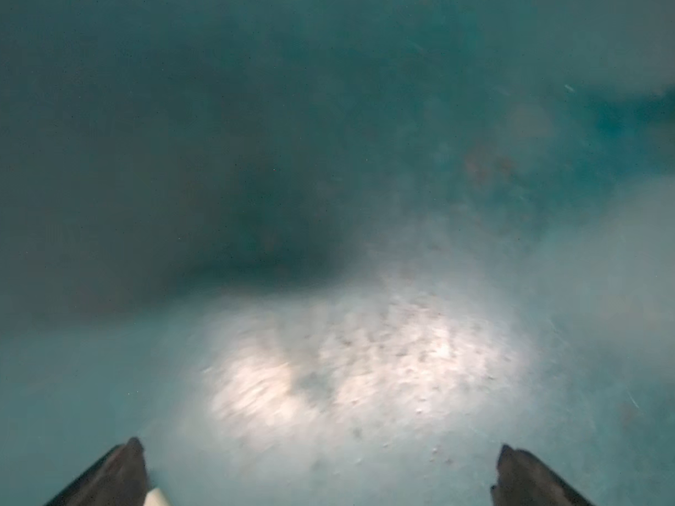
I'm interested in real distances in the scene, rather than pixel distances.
* **pixel (423, 398) → pixel (335, 16) length:** 0.152 meters
* **pixel (663, 70) → pixel (69, 298) length:** 0.260 meters
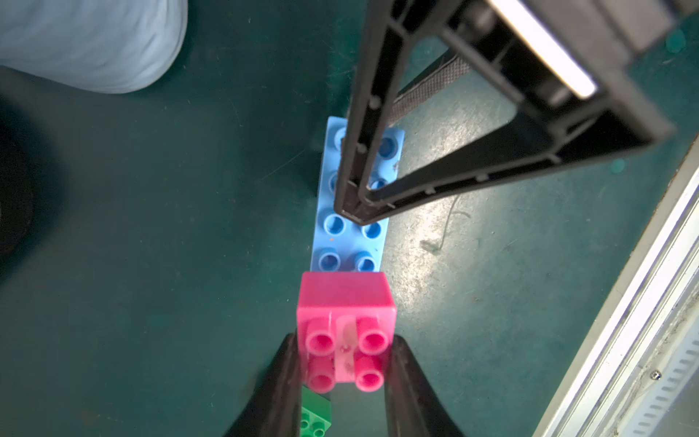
* **pixel (319, 90) → pixel (312, 100) length:** 0.007 meters
* **pixel (197, 37) → pixel (77, 371) length:** 0.252 meters
